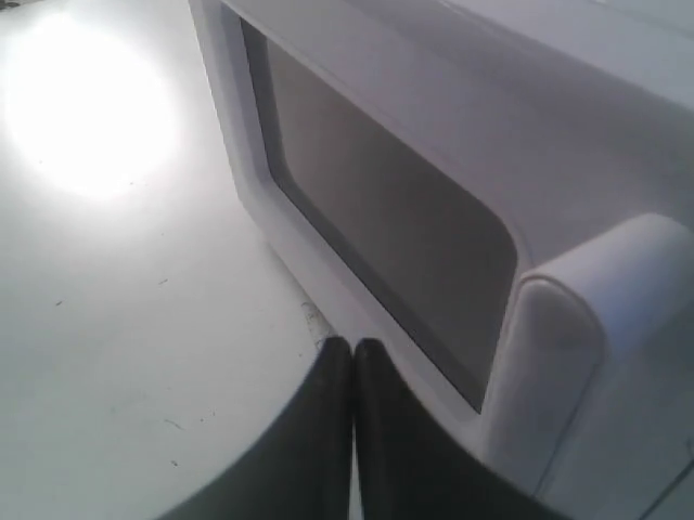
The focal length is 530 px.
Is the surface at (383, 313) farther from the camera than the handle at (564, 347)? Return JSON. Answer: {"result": true}
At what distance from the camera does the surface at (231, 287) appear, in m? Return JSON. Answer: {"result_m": 0.342}
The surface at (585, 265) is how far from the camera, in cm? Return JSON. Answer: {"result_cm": 9.1}
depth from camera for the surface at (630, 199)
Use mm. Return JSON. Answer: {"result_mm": 101}
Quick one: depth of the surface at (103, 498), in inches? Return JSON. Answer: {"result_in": 10.0}
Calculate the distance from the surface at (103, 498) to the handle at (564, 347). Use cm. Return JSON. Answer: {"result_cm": 24.2}
